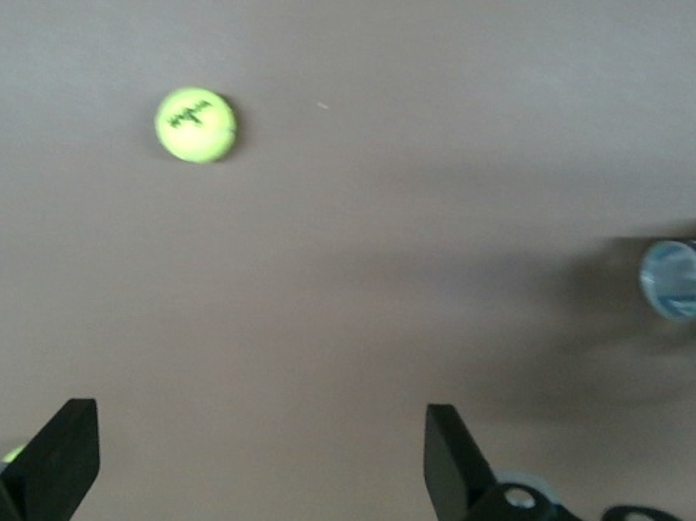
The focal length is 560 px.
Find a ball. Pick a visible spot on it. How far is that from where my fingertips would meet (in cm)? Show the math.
Where the fingertips would meet: pixel (262, 434), depth ≈ 16.4 cm
Ball: pixel (195, 121), depth ≈ 49.9 cm
Ahead = object depth − fingertip depth = 49.9 − 16.4 = 33.5 cm
Right of the fingertips ≈ -8.1 cm
Down from the fingertips ≈ -15.5 cm
Distance = √(ahead² + right² + down²) = √(33.5² + (-8.1)² + (-15.5)²) = 37.8 cm
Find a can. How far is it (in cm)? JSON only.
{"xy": [692, 279], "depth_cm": 53.1}
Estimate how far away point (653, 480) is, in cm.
63.5
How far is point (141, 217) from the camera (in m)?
0.577
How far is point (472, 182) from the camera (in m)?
0.567
